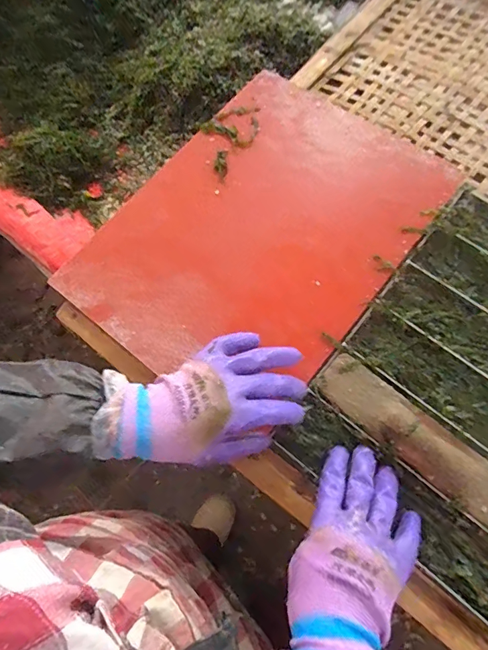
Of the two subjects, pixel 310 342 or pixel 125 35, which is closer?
pixel 310 342

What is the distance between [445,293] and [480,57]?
1.246ft

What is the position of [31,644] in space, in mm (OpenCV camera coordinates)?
(-87, 131, 173)

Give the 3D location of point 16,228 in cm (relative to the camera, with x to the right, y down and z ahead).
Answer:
(-31.3, -13.3, 57.9)

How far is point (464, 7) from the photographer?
62.2 cm

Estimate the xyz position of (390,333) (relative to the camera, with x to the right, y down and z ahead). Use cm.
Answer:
(14.9, 0.8, 42.7)

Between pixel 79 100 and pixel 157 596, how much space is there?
2.345 feet

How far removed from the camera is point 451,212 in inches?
18.39

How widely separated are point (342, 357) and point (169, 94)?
515 millimetres

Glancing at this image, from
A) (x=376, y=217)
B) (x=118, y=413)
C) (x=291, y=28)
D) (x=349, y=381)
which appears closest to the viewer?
(x=118, y=413)

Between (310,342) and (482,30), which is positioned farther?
(482,30)

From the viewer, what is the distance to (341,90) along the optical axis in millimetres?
574

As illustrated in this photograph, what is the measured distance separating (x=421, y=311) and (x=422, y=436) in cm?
13.6

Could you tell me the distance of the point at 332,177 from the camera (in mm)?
492

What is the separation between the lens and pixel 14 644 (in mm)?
169

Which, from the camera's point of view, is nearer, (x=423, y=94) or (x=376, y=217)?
(x=376, y=217)

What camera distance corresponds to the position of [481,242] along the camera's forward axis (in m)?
0.459

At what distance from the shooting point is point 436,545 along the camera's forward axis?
0.364 m

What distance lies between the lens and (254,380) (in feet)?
1.175

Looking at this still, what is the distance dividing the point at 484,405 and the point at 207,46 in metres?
0.644

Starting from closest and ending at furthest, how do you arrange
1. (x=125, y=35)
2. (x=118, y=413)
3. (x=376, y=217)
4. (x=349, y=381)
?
1. (x=118, y=413)
2. (x=349, y=381)
3. (x=376, y=217)
4. (x=125, y=35)

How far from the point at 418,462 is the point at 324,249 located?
0.768ft

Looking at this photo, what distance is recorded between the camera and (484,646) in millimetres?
348
